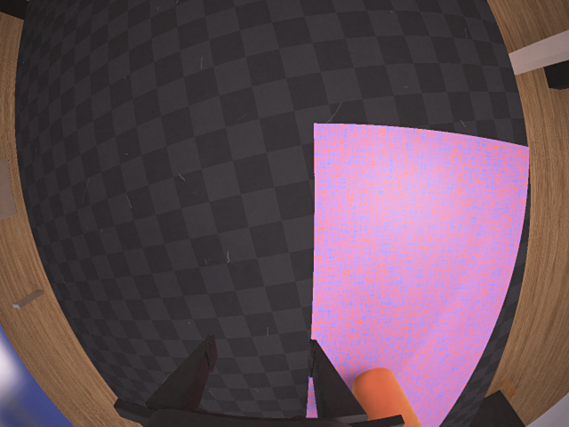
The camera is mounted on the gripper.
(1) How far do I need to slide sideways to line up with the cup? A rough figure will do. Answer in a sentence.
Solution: The off-center distance of the cup from the gripper centerline is 114 millimetres right.
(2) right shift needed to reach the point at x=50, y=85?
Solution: no
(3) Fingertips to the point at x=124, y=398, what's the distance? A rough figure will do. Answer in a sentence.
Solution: From the fingertips, the distance to the point at x=124, y=398 comes to 403 millimetres.
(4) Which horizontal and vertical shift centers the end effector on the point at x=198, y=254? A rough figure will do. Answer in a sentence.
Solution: Lining up the fingers on the point at x=198, y=254 means moving them 65 millimetres left and 19 millimetres up.
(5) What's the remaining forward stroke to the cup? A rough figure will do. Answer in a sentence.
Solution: In the pointing direction, the distance still to close between the jaws and the cup is 41 millimetres.
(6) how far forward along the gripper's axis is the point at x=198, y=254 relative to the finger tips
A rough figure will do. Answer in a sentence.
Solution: The gripper's remaining advance to be level with the point at x=198, y=254 is 98 millimetres.
